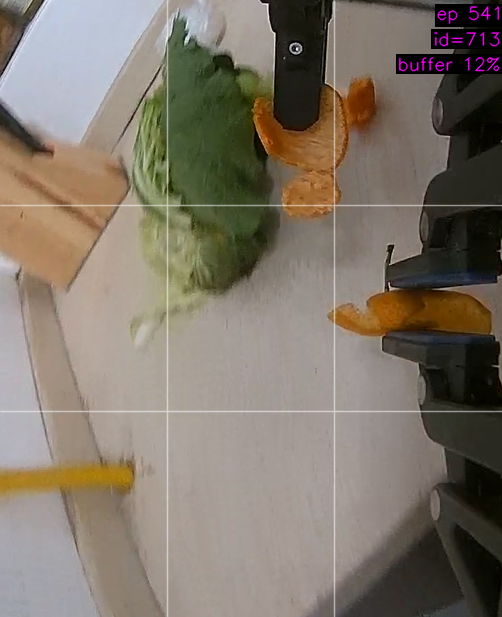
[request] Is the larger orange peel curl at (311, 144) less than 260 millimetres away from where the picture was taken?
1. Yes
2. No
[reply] 1.
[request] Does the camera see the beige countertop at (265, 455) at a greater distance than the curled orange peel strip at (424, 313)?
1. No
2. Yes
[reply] 2.
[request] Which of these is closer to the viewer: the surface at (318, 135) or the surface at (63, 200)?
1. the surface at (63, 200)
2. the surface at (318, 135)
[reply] 2.
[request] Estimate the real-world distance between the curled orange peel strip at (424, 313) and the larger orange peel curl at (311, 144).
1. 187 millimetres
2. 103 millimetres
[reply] 2.
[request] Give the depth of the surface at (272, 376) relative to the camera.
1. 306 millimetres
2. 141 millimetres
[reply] 1.
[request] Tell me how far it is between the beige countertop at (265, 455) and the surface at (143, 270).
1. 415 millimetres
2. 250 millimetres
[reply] 2.
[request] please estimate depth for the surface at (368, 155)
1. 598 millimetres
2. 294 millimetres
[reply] 2.
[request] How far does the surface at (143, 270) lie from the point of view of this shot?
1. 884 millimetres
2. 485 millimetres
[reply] 2.
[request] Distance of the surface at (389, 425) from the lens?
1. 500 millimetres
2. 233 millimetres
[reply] 2.
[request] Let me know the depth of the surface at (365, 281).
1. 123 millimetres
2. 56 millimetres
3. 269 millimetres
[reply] 3.
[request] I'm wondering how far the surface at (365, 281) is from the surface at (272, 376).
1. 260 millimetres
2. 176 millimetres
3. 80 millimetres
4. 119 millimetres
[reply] 3.
